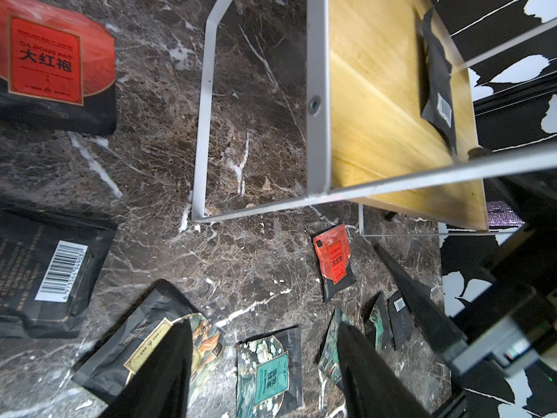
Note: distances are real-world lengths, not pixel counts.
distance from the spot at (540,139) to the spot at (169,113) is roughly 86.2 centimeters
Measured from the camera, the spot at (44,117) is 15.6 centimeters away.
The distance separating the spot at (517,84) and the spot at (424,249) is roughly 48.8 centimeters.
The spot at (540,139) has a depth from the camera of 60.2 centimeters.
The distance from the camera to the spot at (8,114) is 14.5 centimeters.
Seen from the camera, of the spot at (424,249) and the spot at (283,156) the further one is the spot at (424,249).
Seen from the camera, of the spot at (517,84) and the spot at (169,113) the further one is the spot at (517,84).
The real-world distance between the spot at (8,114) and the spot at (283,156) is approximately 23.7 centimeters.
